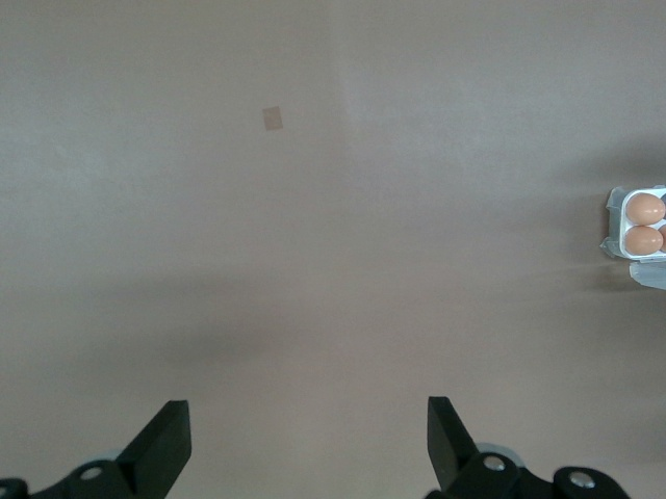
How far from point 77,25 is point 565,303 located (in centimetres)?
78.9

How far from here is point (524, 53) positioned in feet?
1.803

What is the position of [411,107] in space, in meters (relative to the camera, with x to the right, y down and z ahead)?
(0.104, -0.203, 0.557)

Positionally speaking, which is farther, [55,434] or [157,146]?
[55,434]

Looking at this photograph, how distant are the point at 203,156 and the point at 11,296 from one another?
35.0 centimetres

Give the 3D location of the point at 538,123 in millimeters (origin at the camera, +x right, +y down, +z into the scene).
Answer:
(285, -185, 564)

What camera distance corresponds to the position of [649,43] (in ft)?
1.809

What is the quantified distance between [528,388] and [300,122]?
20.80 inches

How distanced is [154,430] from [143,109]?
1.757 ft

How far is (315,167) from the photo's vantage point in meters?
0.566

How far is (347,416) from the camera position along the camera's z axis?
0.623 meters

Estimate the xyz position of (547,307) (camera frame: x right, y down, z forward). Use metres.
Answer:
(0.319, 0.080, 0.605)

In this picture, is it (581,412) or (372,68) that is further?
(581,412)

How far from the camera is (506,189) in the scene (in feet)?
1.893

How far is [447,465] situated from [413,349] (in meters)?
0.501

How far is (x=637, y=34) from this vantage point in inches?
21.63

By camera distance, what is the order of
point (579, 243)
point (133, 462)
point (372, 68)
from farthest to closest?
1. point (579, 243)
2. point (372, 68)
3. point (133, 462)

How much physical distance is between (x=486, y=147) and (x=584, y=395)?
0.418m

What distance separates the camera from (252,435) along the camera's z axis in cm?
62.4

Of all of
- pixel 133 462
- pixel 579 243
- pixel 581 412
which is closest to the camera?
pixel 133 462

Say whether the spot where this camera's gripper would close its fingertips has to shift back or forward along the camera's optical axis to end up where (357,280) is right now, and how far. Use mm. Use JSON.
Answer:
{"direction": "forward", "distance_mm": 427}

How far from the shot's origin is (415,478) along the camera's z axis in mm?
642

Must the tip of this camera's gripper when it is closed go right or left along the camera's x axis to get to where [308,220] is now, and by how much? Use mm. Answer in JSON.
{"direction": "left", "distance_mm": 29}

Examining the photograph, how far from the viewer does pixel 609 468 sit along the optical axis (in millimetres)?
647

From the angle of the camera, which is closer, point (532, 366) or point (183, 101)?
point (183, 101)

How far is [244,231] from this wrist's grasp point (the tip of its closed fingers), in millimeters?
440

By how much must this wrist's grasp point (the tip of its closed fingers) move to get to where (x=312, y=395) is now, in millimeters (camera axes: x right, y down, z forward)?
(-26, 155, 453)
